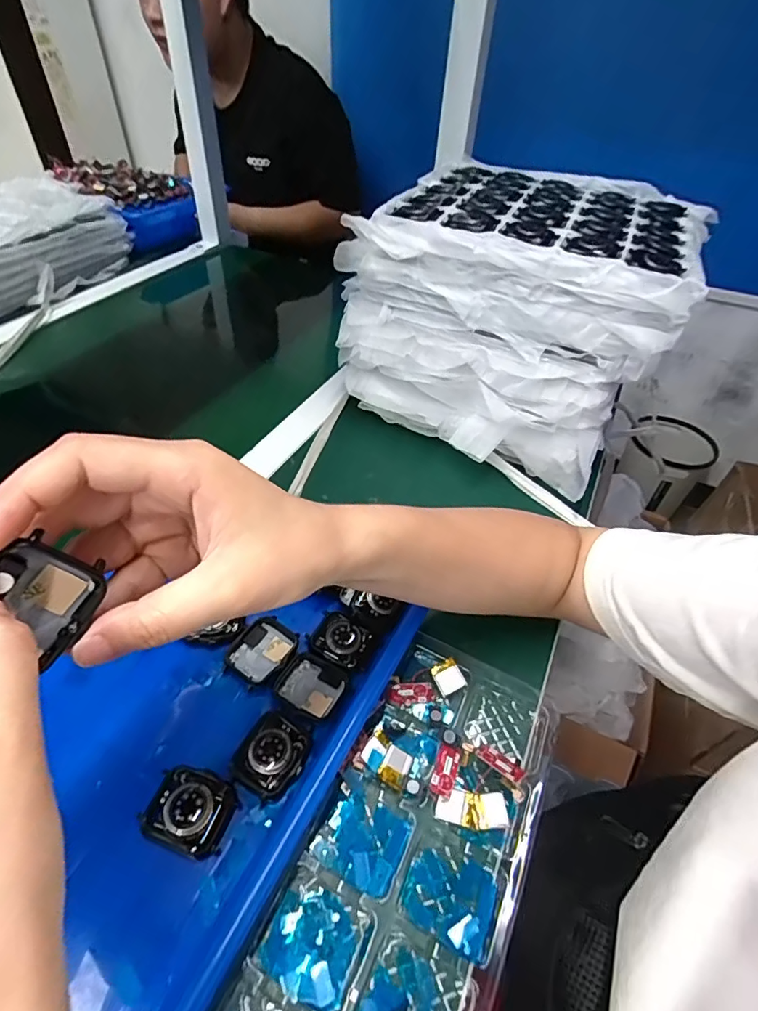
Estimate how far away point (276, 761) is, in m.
0.29
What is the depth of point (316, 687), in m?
0.32
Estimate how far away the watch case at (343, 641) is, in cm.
34.8
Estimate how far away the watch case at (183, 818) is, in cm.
27.3
